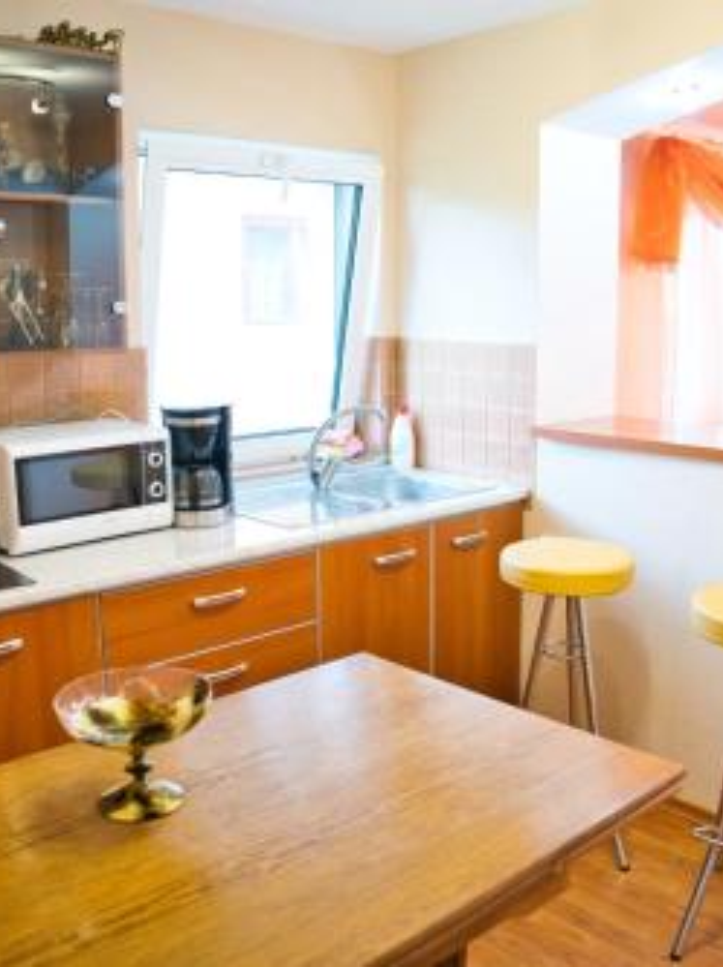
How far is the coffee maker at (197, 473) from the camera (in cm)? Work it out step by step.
Edges: (197, 405), (204, 527)
Physical span ≈ 34.2 cm
Apparent span = sqrt((204 - 197)^2 + (527 - 405)^2) = 122 px
Focal length ≈ 1030 px
Depth = focal length * physical span / apparent span = 1030 * 34.2 / 122 = 288.7 cm
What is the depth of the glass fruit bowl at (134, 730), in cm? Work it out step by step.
Edges: (53, 700), (211, 700)
Physical span ≈ 22.0 cm
Apparent span = 211 - 53 = 158 px
Depth = focal length * physical span / apparent span = 1030 * 22.0 / 158 = 143.4 cm
